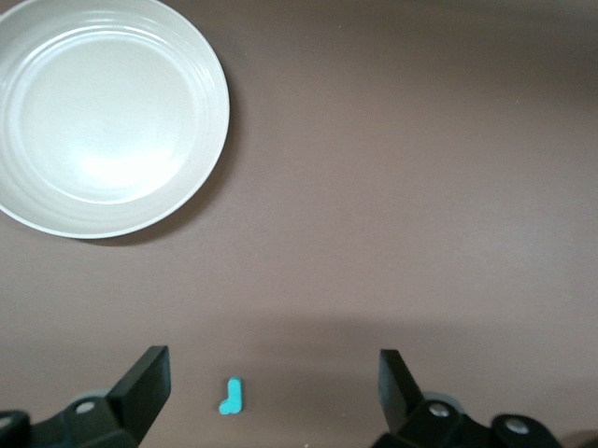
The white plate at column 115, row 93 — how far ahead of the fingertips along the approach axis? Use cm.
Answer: Around 15.1 cm
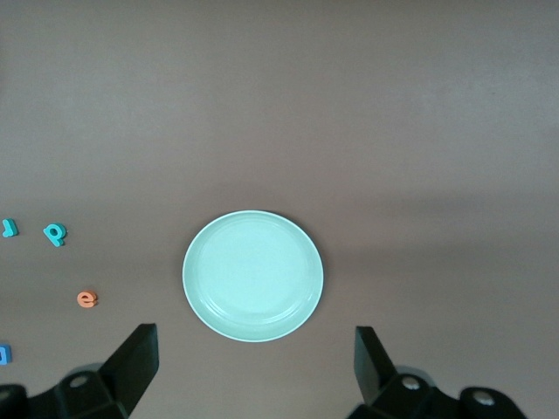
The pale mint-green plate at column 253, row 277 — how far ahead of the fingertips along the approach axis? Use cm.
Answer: Around 32.6 cm
